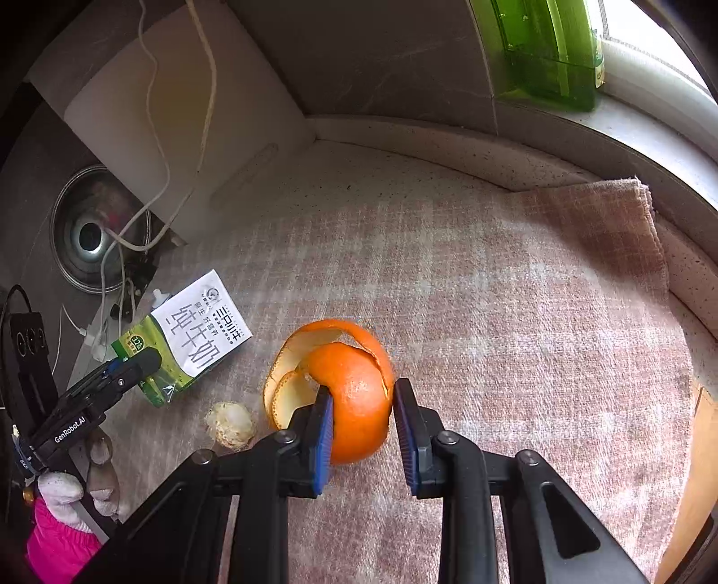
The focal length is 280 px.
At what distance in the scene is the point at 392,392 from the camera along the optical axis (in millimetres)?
117

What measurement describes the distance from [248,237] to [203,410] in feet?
0.655

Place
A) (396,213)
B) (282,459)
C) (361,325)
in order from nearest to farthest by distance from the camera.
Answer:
(282,459) → (361,325) → (396,213)

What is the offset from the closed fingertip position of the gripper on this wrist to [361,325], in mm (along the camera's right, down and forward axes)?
(-1, -27, 68)

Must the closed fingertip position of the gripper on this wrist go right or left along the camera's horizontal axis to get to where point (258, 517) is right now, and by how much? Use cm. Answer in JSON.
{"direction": "left", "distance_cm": 2.4}

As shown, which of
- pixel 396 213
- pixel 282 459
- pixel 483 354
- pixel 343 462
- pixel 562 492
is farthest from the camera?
pixel 396 213

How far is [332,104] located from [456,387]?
15.00 inches

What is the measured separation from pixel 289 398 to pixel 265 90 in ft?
1.405

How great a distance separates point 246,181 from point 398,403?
1.367 feet

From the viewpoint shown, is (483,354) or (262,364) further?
(262,364)

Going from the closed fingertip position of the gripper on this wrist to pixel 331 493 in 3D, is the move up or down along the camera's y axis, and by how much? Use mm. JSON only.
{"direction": "down", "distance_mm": 74}

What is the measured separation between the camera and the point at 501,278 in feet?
0.540

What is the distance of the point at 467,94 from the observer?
0.168 meters

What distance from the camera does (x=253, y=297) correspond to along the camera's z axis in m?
0.257

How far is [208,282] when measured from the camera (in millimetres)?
175

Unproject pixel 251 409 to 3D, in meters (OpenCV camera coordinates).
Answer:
(-0.089, 0.079, 0.201)

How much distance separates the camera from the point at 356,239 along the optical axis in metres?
0.238

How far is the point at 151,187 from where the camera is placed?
10.99 inches

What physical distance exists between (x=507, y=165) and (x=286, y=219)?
8.90 inches

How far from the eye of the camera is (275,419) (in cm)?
12.3

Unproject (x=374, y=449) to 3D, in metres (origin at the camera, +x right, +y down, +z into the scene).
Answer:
(0.005, 0.060, 0.111)

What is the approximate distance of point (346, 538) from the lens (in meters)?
0.122

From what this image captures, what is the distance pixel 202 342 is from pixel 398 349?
14.1cm

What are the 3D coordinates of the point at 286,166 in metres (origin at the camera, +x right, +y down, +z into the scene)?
(-0.119, -0.230, 0.385)

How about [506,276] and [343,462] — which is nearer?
[343,462]

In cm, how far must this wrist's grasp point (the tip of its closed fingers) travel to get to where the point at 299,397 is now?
3.1

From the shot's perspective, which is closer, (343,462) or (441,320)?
(343,462)
